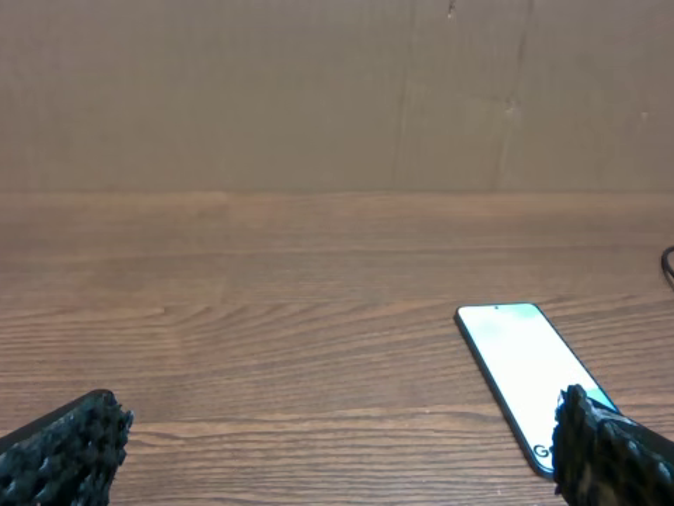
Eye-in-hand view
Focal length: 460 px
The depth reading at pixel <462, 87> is 57.9 cm.
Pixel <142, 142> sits 58.0 cm from the camera.
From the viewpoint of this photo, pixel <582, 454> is 8.6 cm away.
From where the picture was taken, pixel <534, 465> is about 27.3 cm away.
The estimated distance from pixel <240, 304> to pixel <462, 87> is 39.6 cm.
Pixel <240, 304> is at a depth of 40.3 cm.
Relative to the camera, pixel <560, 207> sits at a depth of 60.5 cm.
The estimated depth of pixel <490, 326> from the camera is 37.3 cm.
